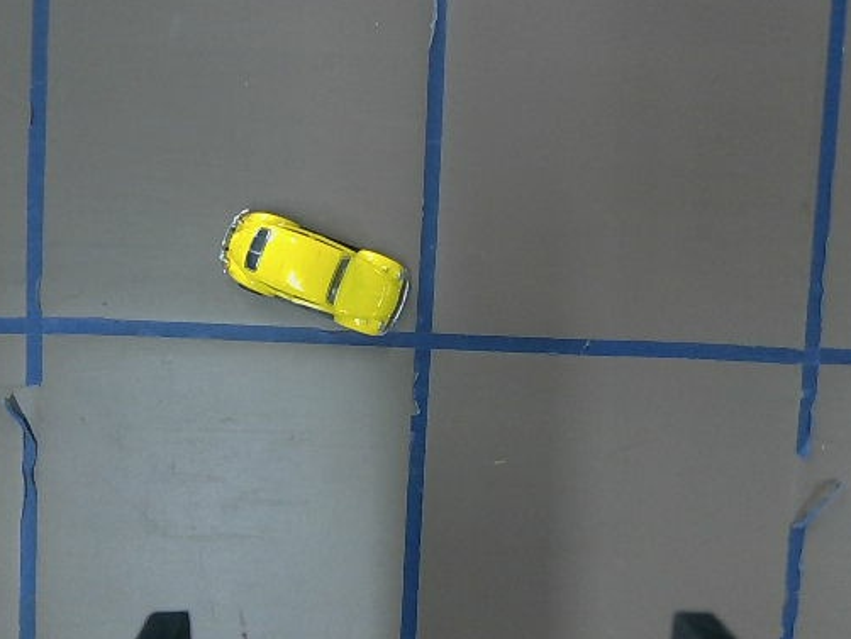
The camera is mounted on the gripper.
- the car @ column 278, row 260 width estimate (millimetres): 40
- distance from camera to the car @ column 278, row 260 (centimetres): 44.8
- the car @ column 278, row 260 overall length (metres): 0.115
